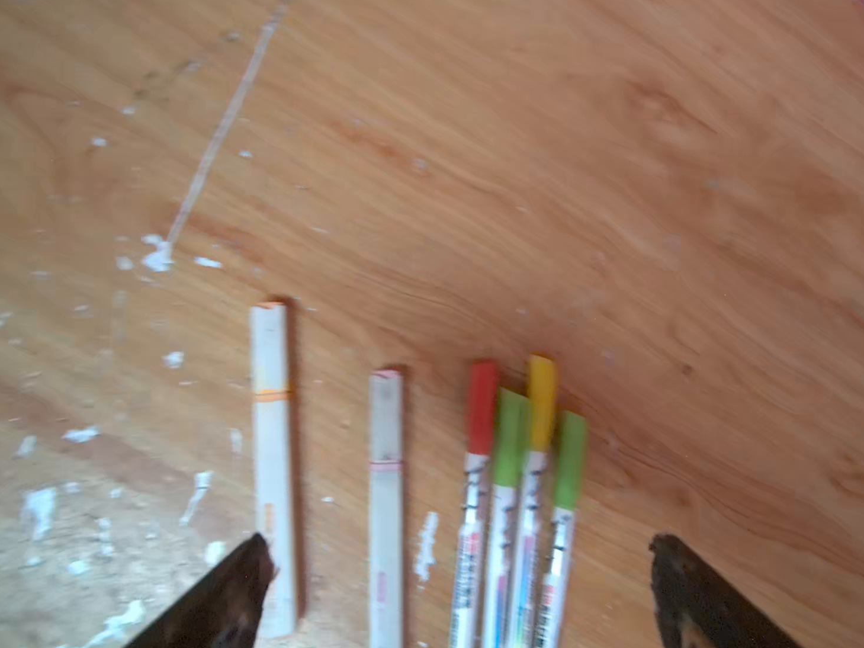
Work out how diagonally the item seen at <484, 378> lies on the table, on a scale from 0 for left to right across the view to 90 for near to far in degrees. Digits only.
89
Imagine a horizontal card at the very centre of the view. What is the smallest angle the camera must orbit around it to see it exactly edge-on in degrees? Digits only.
80
